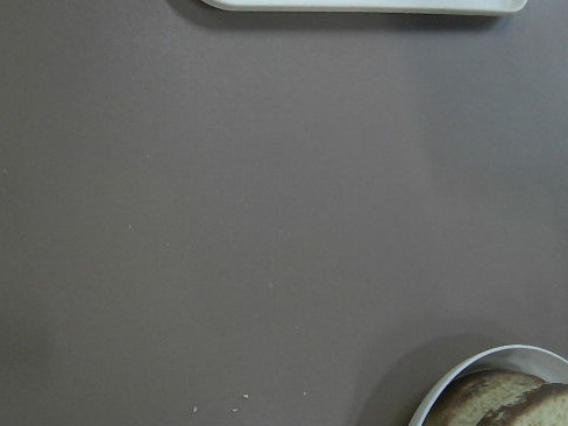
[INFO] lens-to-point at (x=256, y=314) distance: 0.296 m
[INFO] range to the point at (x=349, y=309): 0.325 m
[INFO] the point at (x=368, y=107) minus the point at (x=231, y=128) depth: 0.051 m
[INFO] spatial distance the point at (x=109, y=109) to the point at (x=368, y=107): 0.170 m
